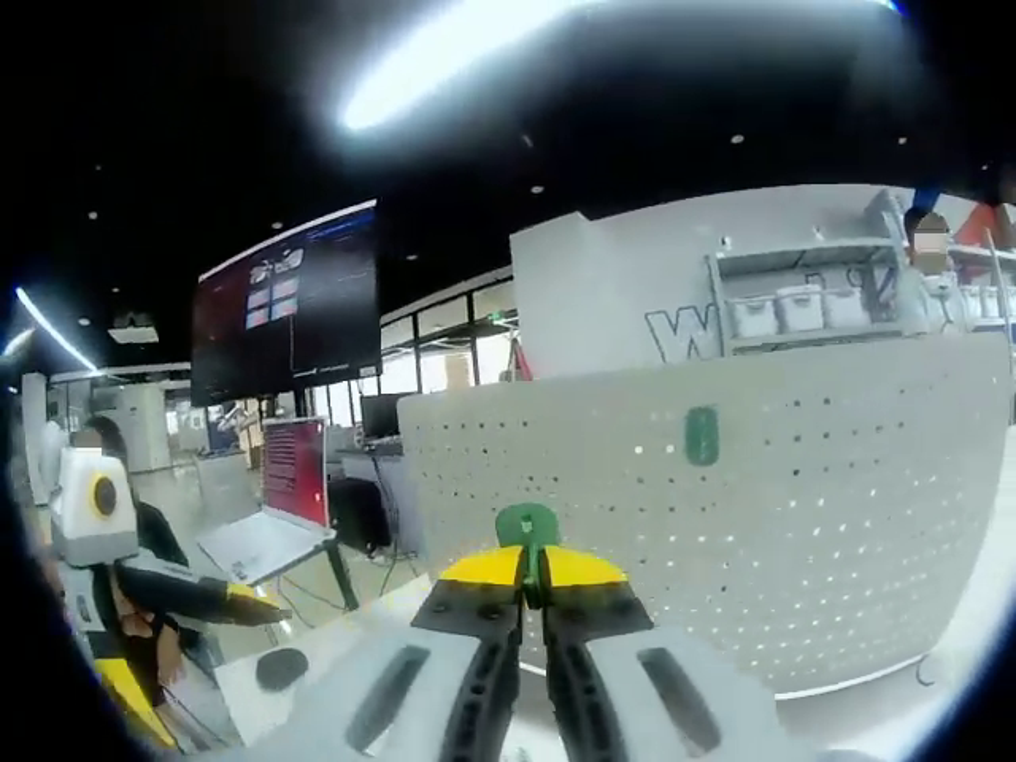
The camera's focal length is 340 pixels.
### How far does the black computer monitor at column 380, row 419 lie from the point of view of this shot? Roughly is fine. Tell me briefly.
Looks like 260 cm.

